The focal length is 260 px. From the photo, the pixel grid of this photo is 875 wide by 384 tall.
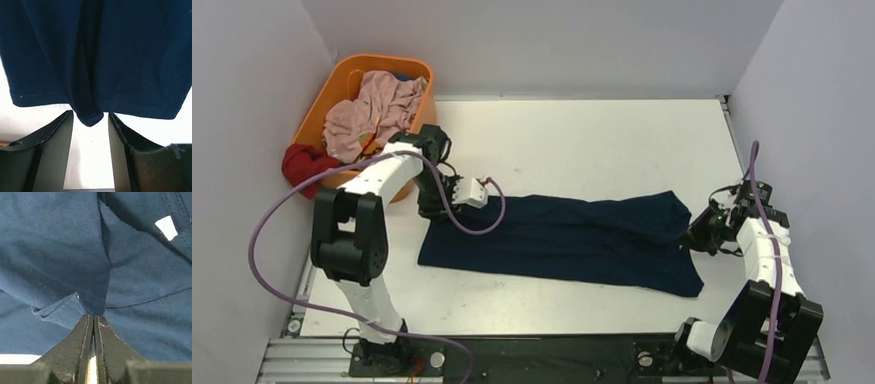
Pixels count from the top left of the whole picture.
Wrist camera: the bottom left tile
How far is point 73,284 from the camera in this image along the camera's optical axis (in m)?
0.223

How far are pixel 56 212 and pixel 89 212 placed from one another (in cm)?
3.0

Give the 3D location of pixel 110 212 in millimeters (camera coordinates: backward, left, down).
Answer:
(-171, -10, -50)

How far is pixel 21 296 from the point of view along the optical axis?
259mm

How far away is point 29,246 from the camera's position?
0.760ft

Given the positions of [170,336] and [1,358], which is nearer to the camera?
[170,336]

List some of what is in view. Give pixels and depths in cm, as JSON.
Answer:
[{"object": "t-shirt", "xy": [40, 230], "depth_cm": 21.4}]

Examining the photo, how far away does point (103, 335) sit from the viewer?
10.9 cm

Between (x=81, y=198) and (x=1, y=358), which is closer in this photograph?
(x=81, y=198)

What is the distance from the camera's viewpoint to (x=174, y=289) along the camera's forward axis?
17.3 cm

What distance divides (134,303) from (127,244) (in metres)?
0.048

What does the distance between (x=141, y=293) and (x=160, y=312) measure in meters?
0.021

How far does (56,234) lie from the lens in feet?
0.678

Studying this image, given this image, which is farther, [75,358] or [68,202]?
[68,202]

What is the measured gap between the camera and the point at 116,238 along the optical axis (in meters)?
0.181

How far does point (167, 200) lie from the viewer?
15.1 cm

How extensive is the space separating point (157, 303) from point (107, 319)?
5.1cm

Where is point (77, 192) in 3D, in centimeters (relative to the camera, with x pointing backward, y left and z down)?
(-17.8, 1.3, -6.6)
